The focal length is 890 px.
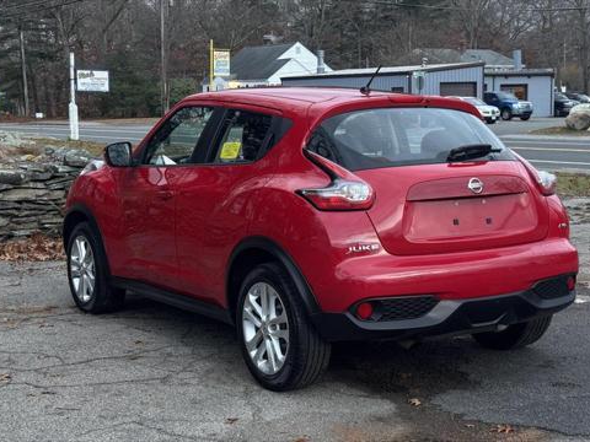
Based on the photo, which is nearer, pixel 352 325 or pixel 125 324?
pixel 352 325

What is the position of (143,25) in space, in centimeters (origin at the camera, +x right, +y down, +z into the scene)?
(-1229, -1589, 7259)

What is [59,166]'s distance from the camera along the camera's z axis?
10187 millimetres

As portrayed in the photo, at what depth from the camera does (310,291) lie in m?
4.68

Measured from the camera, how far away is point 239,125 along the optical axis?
18.2ft

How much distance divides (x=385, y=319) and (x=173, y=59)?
6992 cm

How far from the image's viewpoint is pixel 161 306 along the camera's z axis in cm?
724

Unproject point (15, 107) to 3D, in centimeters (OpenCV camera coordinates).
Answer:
(-2288, -931, 7367)

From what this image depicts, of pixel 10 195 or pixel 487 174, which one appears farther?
pixel 10 195

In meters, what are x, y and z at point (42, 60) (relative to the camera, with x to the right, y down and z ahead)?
(-20.23, -12.85, 72.02)

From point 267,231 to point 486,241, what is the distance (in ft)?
3.92

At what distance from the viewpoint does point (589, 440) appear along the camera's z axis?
4.26 m

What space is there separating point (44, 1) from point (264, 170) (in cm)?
6326

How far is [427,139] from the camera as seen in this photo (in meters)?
5.13

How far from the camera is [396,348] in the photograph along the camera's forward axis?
5.86m

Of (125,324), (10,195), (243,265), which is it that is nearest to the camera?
(243,265)

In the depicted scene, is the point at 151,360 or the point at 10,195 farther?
the point at 10,195

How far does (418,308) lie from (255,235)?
3.35 feet

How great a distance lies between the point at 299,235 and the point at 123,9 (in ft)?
225

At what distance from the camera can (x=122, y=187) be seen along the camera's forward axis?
21.2 feet

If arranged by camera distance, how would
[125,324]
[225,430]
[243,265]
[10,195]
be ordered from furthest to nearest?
[10,195] > [125,324] > [243,265] > [225,430]

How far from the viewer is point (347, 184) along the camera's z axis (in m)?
4.64

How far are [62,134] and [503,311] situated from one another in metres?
32.5
